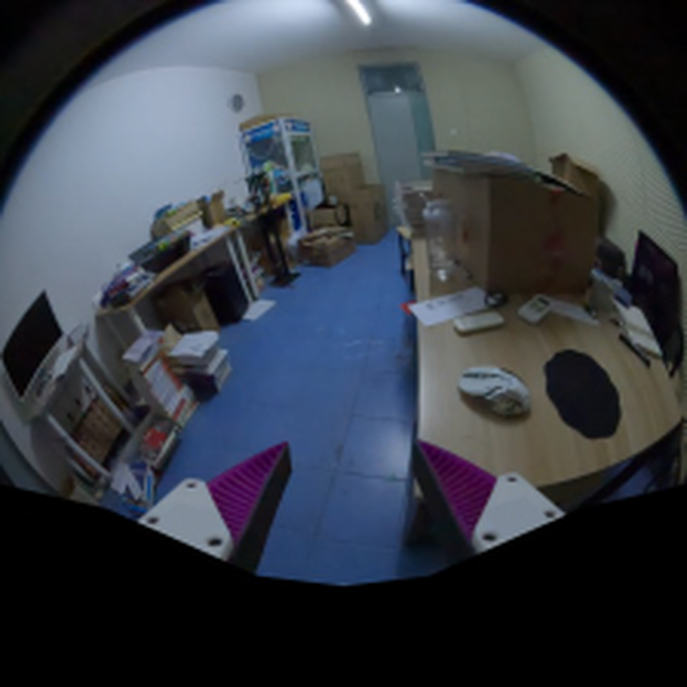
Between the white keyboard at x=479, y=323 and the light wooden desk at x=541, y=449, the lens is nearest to the light wooden desk.
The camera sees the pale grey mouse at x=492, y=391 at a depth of 35.6 cm.
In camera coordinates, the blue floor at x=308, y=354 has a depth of 169.6 cm.
